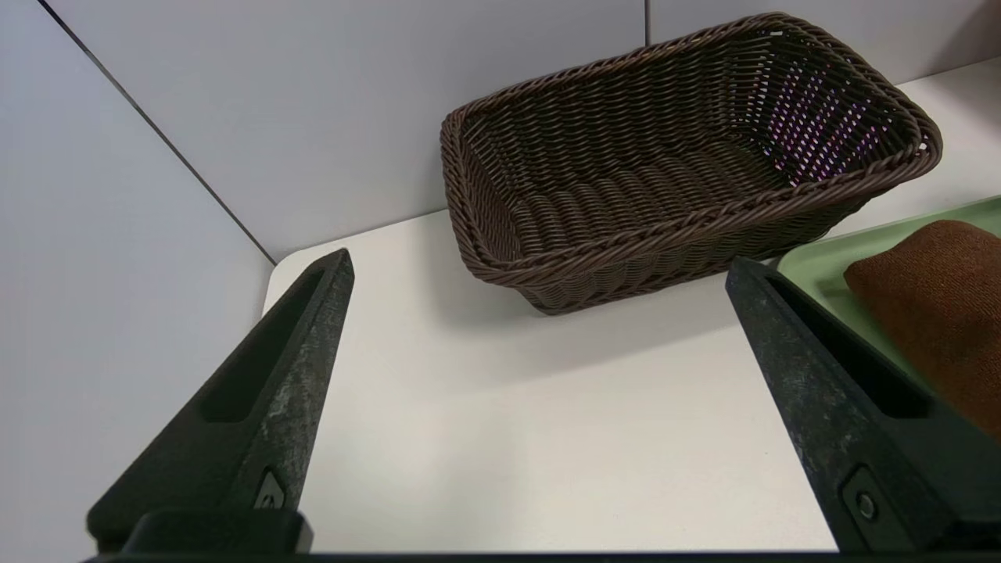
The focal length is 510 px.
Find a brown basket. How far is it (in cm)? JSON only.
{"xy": [665, 227], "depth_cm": 29.4}
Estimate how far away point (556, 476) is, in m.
0.32
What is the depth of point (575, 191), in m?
0.46
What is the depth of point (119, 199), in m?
0.35
